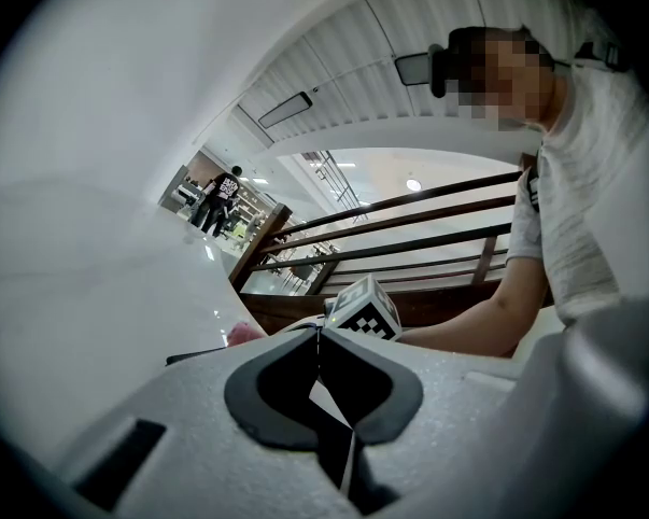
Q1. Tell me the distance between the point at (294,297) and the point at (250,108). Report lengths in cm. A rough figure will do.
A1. 340 centimeters

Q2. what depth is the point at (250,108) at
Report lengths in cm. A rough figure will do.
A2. 213 centimeters

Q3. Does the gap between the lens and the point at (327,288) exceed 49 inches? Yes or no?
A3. yes

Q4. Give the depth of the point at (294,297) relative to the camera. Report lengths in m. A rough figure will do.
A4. 1.37 meters

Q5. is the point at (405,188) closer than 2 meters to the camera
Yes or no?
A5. no

